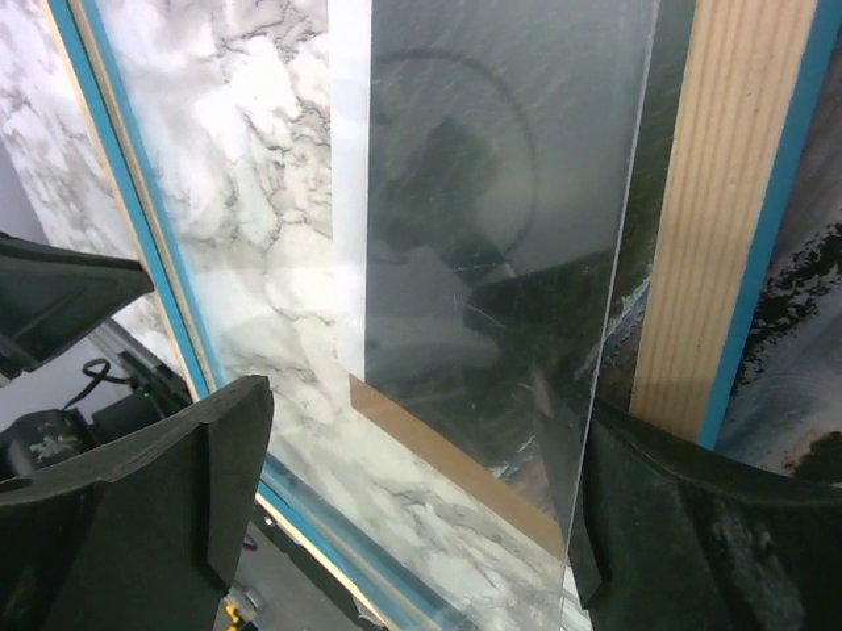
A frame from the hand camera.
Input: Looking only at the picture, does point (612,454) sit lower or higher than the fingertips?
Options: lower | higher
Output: lower
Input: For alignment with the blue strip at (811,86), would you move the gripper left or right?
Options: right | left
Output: right
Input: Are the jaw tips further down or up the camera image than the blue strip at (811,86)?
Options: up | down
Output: down
